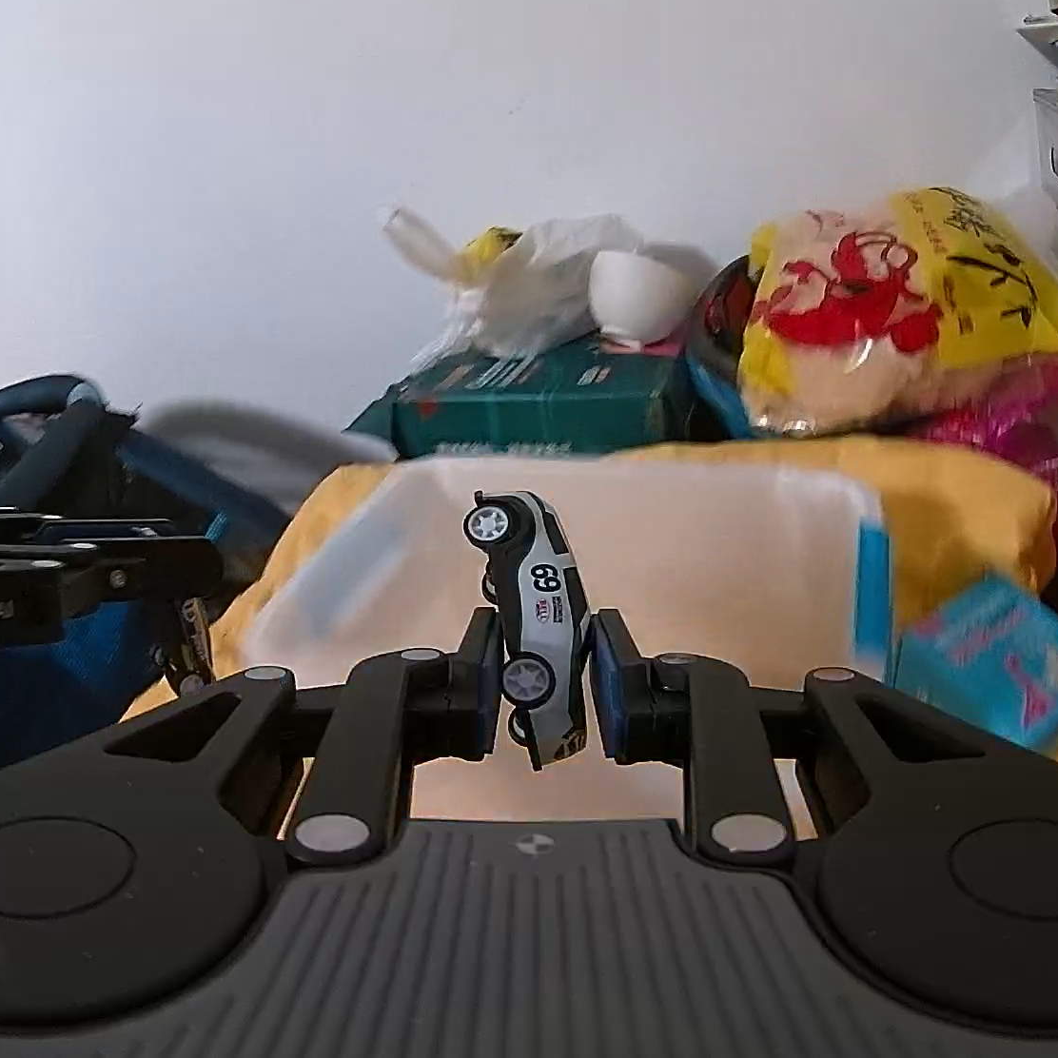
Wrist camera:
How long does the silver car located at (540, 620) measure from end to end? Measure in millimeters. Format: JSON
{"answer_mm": 47}

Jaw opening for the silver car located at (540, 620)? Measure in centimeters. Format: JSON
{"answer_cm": 1.6}

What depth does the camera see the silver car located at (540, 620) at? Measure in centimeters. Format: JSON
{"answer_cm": 11.9}

